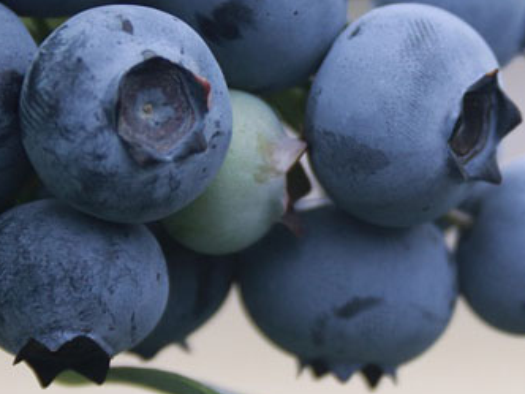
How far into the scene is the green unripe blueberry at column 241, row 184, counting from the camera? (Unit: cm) 16.5 cm
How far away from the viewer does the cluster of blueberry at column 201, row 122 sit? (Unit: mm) 155 mm
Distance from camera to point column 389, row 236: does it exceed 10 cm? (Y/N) Y
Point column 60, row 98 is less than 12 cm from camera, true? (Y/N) N
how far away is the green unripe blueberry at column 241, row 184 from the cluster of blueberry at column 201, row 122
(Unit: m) 0.011 m
